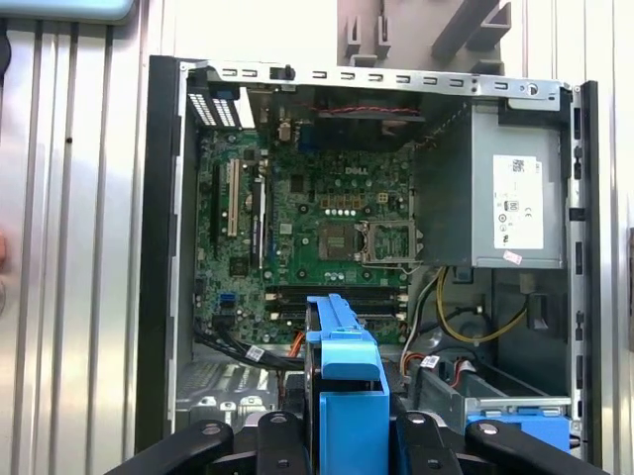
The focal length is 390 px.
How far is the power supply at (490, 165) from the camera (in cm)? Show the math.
Real size ~ 13.7 cm
Edge pixels: (490, 104), (490, 267)
Size in the image = 267 - 104 = 163 px
Distance from the camera = focal length * real size / size in the image = 390 * 13.7 / 163 = 32.8 cm
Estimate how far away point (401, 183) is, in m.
0.464
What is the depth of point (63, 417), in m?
0.438
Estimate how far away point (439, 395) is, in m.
0.357
